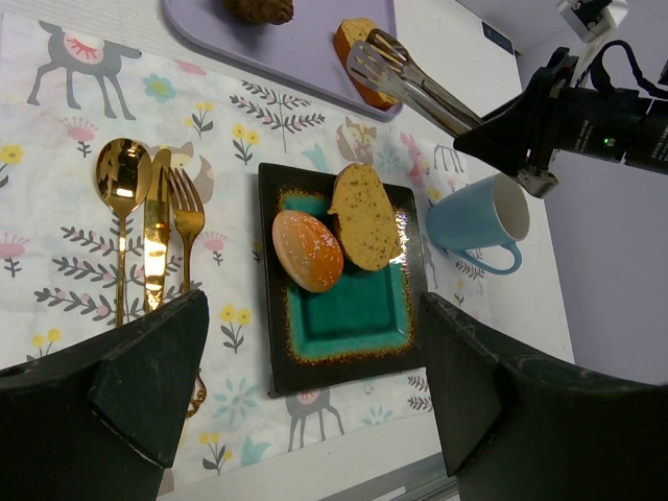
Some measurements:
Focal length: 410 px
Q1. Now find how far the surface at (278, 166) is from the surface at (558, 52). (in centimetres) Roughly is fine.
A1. about 28cm

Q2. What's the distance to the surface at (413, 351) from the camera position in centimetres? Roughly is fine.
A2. about 45cm

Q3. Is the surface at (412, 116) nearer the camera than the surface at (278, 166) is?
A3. no

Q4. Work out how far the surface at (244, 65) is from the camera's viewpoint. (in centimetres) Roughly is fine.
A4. about 41cm

